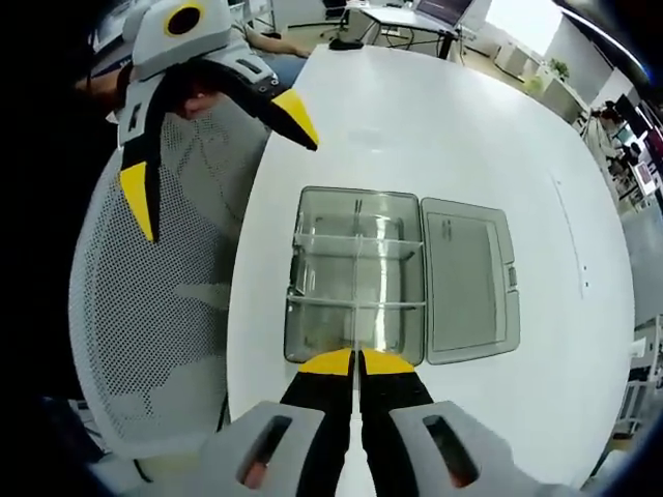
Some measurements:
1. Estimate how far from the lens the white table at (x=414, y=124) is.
12.3 in
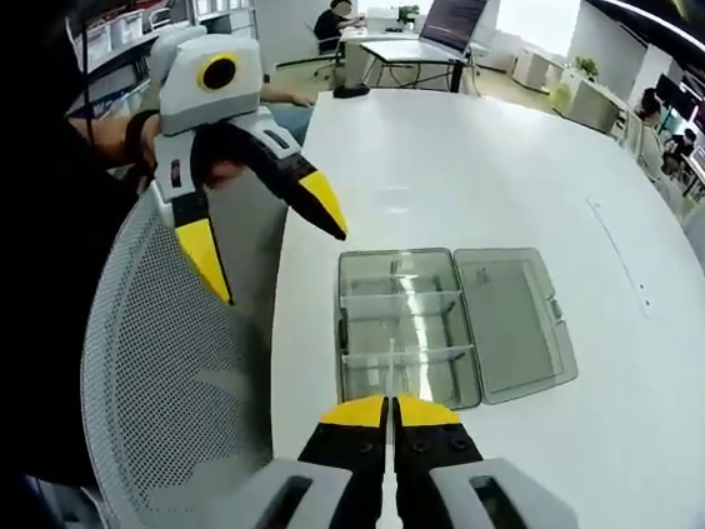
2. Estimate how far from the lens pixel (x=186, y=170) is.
4.8 in
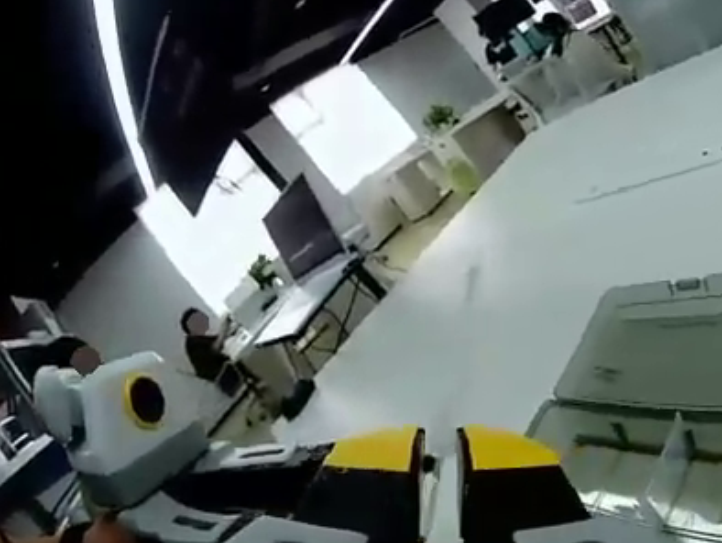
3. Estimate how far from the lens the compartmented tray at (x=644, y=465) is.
7.1 in
